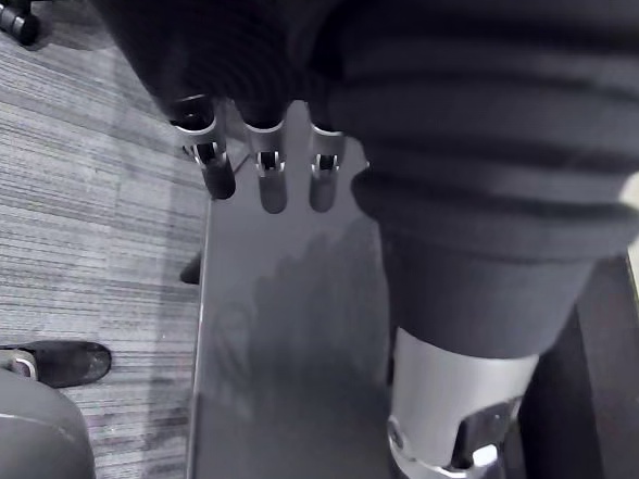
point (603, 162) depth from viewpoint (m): 0.042
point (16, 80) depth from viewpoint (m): 0.584
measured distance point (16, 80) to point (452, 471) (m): 0.805
